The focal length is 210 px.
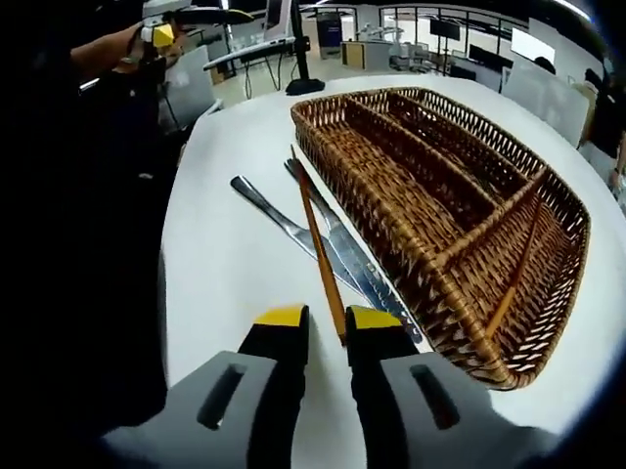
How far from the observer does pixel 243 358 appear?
61mm

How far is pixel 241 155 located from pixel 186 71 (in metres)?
0.846

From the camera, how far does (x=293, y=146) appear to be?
272 millimetres

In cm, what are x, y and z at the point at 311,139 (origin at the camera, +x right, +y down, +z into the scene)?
(-1.2, -8.1, 20.3)

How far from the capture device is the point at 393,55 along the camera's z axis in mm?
3707

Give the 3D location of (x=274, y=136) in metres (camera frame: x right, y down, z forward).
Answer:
(-0.077, -0.128, 0.300)

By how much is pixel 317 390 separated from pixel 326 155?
186mm

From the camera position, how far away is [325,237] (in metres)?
0.170

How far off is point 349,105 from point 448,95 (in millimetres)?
405

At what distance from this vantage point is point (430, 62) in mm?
3602

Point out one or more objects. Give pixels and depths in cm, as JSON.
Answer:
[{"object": "thin brown wooden stick", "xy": [313, 225], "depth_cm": 17.6}, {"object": "knife", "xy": [357, 260], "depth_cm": 15.2}]

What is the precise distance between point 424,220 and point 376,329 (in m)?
0.113

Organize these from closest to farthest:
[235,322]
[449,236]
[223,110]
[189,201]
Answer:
[235,322] < [449,236] < [189,201] < [223,110]

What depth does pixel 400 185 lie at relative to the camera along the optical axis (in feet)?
0.641

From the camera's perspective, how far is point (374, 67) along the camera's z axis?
3913mm

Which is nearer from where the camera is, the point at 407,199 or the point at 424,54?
the point at 407,199

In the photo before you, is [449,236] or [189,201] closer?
[449,236]

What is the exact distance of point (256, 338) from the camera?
80mm
